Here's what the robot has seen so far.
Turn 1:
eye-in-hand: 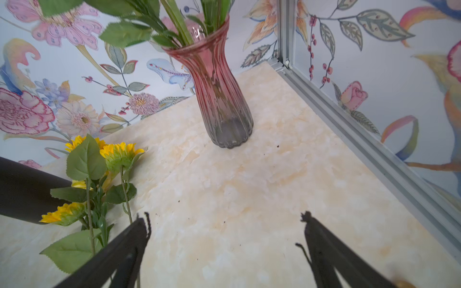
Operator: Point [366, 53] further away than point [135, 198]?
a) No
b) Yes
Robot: a)
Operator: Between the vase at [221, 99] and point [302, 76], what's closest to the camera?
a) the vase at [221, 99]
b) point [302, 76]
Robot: a)
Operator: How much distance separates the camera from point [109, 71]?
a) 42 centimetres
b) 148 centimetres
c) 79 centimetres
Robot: a)
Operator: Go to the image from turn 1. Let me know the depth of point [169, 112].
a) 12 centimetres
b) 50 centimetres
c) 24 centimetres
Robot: b)
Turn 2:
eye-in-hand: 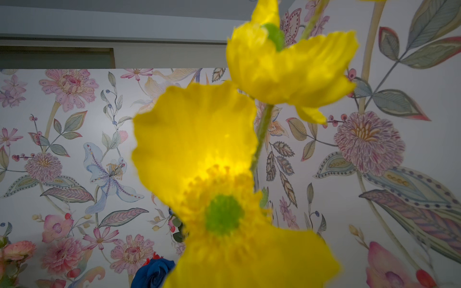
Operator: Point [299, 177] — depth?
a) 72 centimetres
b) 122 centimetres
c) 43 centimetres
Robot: c)
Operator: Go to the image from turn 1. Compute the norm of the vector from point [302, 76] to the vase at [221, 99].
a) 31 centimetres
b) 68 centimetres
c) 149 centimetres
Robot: a)
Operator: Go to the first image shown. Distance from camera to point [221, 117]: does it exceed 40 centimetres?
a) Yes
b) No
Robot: b)
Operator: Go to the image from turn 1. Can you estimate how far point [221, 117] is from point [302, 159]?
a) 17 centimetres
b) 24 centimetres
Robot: a)
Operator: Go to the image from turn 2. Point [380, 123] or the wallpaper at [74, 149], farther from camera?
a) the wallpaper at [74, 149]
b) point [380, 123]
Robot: a)
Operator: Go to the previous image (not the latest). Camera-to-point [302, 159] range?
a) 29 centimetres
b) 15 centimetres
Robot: a)
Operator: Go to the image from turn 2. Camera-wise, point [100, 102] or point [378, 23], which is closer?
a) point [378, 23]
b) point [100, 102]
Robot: a)
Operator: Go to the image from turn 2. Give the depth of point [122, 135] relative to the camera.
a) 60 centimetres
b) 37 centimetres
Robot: a)
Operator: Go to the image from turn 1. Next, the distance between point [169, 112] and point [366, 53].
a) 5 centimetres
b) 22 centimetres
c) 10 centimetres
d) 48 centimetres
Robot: d)
